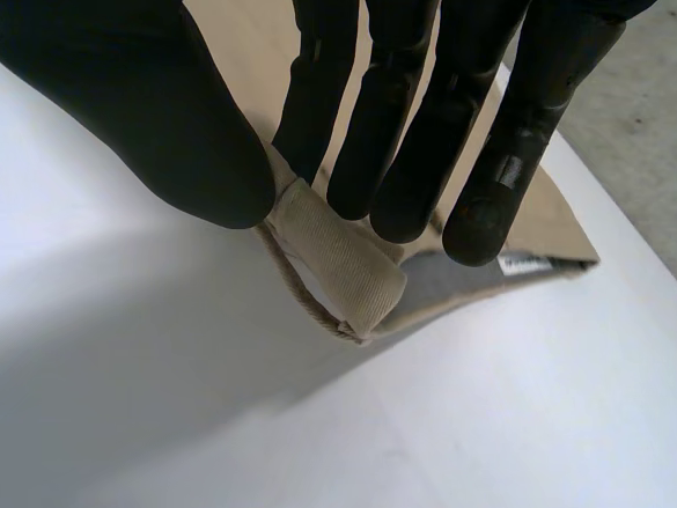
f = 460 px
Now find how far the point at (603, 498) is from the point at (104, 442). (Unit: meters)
0.267 m
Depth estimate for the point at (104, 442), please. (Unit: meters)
0.138 m
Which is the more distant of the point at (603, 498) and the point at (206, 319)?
The point at (603, 498)
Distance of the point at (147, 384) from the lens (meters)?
0.152 m
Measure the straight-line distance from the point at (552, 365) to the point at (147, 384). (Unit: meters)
0.252 m
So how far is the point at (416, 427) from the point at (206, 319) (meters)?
0.105 m
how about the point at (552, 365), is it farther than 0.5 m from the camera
Nope
